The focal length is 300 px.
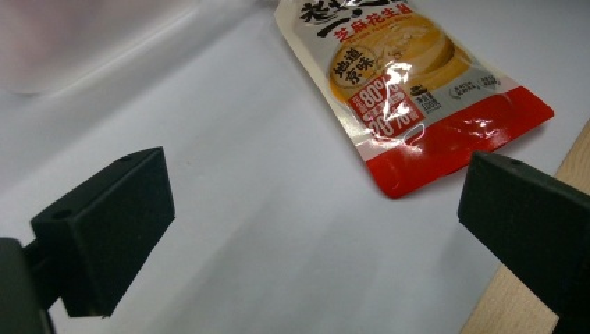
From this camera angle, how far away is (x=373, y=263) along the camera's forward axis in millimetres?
124

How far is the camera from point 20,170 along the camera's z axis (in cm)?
15.2

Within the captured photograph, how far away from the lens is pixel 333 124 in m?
0.155

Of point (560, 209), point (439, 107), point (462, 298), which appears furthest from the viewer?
point (439, 107)

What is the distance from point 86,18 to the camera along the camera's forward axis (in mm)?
157

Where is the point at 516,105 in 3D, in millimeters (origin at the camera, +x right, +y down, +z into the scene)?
(104, -29, 141)

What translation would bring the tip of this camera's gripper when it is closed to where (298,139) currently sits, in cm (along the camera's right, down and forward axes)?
(-0.8, -1.6, 4.1)

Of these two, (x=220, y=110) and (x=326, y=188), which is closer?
(x=326, y=188)

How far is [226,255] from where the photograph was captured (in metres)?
0.128

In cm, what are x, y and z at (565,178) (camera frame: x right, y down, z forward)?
(12.3, 0.5, 13.6)

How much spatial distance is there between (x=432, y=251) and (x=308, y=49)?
0.120 m

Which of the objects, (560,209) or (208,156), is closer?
(560,209)

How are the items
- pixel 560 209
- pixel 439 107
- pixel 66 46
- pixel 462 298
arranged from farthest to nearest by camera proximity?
pixel 66 46
pixel 439 107
pixel 462 298
pixel 560 209

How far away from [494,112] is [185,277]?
0.508ft

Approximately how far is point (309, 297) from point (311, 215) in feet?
0.111

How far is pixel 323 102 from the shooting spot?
0.532ft

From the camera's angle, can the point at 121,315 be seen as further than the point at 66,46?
No

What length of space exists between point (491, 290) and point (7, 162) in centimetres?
23.4

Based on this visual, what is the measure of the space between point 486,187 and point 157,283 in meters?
0.125

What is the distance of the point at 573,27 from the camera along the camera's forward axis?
0.179 m

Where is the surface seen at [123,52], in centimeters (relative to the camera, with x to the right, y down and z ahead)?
(-10.6, -7.1, 18.5)

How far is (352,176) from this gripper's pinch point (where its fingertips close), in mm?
35

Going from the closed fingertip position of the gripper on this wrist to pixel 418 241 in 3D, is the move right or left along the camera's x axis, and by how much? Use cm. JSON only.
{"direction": "right", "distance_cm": 4.2}

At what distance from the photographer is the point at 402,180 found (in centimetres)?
13.3

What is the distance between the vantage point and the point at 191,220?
0.136 metres

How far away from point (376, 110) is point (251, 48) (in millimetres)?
89

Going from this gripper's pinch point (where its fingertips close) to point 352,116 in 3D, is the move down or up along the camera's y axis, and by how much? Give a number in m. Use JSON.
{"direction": "up", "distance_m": 0.027}
